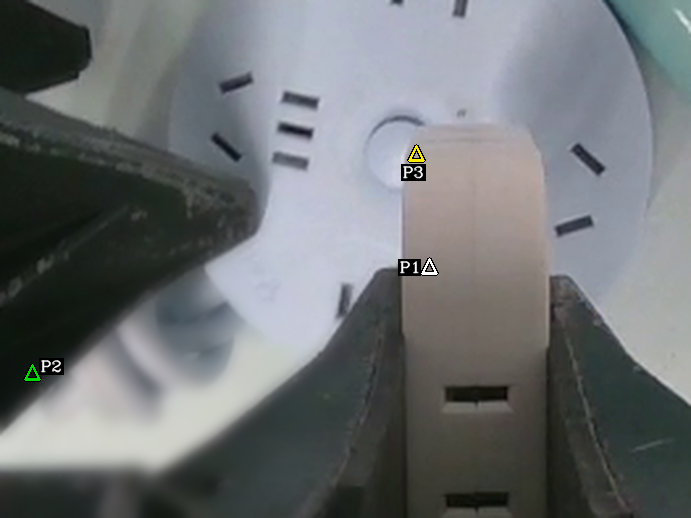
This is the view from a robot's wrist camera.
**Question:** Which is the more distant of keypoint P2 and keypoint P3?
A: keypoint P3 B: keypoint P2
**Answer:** B

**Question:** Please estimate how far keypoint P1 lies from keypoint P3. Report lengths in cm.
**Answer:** 1.4 cm

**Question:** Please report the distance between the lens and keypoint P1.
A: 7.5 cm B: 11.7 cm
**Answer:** B

